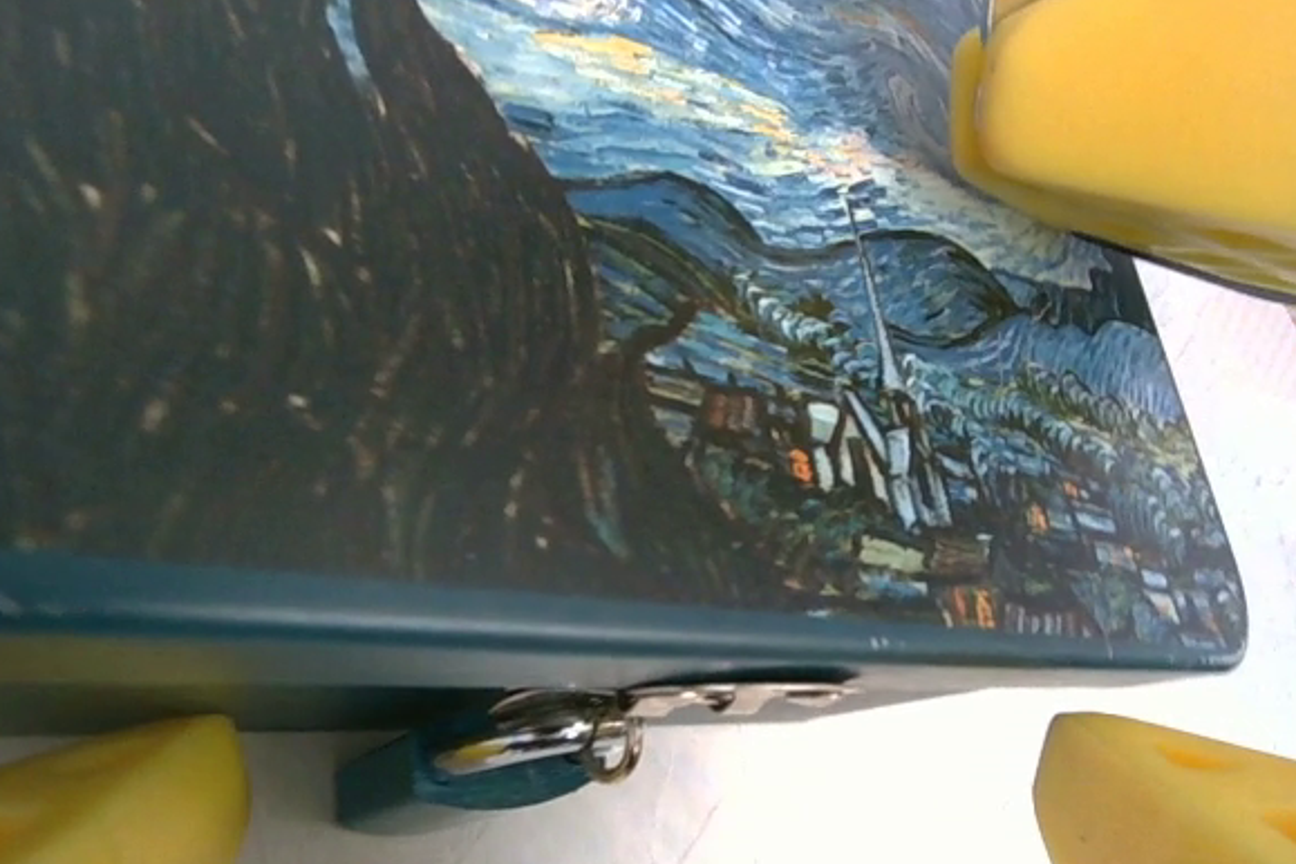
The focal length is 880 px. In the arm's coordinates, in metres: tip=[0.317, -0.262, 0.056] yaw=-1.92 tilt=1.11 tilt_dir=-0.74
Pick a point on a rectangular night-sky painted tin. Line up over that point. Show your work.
Rectangular night-sky painted tin: at (475, 292)
Spot straight below the gripper: (641, 763)
Error right in the image ≈ -0.042 m
Error up in the image ≈ 0.019 m
Image right, in the arm's axes = (cos(yaw), sin(yaw)) = (cos(-1.92), sin(-1.92)) = (-0.342, -0.940)
Image up, in the arm's axes = (-sin(yaw), cos(yaw)) = (0.940, -0.342)
Move = error right × image right + error up × image up = -0.042 × (-0.342, -0.940) + 0.019 × (0.940, -0.342) = (0.032, 0.033) m
Target = tip + move = (0.317, -0.262) + (0.032, 0.033) = (0.349, -0.229) m
Distance to move = √(0.032² + 0.033²) = 0.046 m
Lined up already (within 0.02 m)? 0.046 ≥ 0.02, so no
